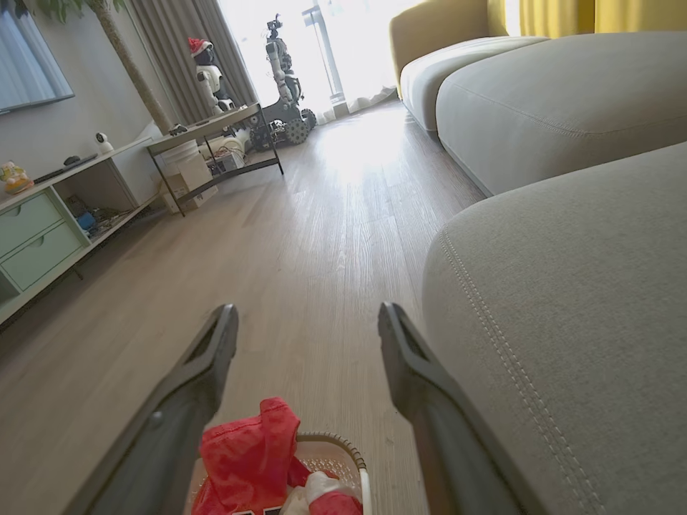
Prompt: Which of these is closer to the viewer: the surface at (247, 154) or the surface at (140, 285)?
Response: surface at (140, 285)

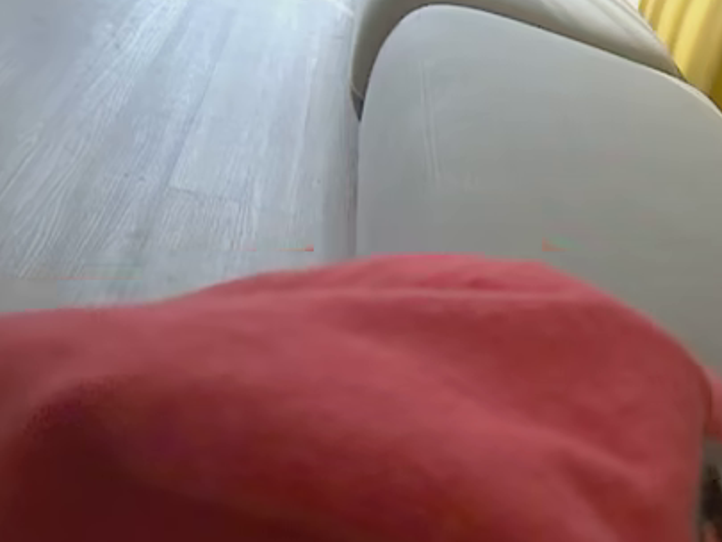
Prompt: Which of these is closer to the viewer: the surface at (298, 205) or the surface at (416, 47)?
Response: surface at (416, 47)

